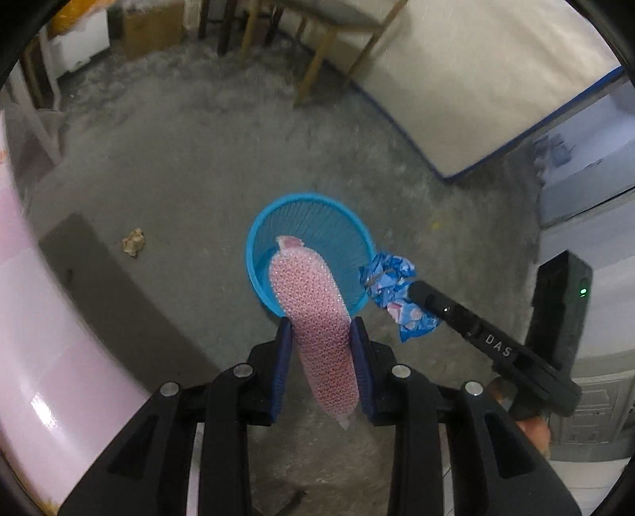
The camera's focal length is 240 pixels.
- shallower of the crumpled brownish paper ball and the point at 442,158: crumpled brownish paper ball
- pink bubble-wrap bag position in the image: 314,318
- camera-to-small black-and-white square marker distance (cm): Not in frame
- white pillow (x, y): Not in the image
